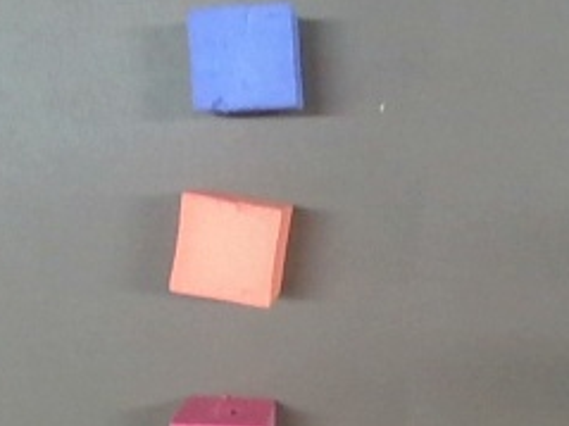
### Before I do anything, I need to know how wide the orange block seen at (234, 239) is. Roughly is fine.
6 cm

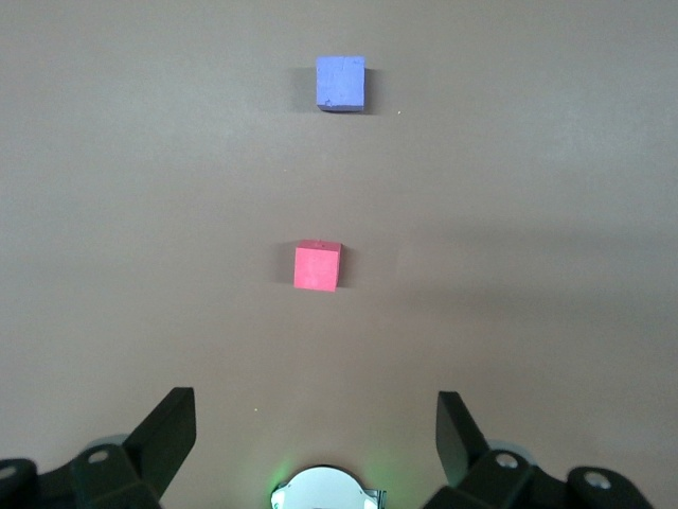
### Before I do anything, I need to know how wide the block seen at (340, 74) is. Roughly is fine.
6 cm

